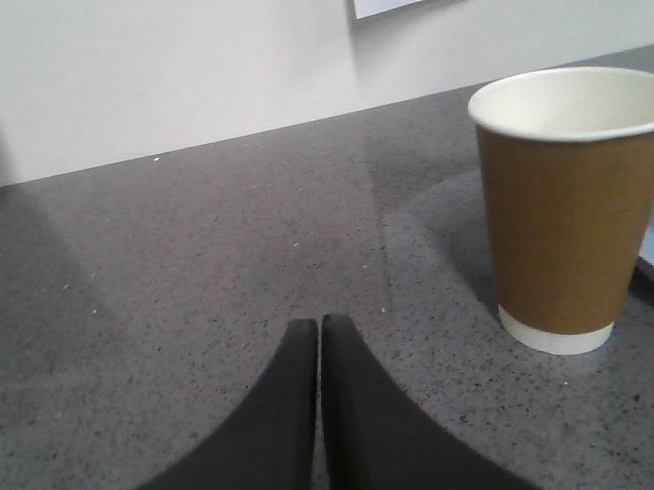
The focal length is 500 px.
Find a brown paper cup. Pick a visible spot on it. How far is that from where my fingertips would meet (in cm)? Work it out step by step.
Where the fingertips would meet: at (321, 346), depth ≈ 12.0 cm
Brown paper cup: at (564, 204), depth ≈ 21.3 cm
Forward = object depth - fingertip depth = 21.3 - 12.0 = 9.3 cm
Right of the fingertips ≈ 10.2 cm
Down from the fingertips ≈ -3.7 cm
Total distance = √(forward² + right² + down²) = √(9.3² + 10.2² + (-3.7)²) = 14.3 cm
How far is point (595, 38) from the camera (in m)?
0.63
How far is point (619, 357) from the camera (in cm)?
24.6
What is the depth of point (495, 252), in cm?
26.9
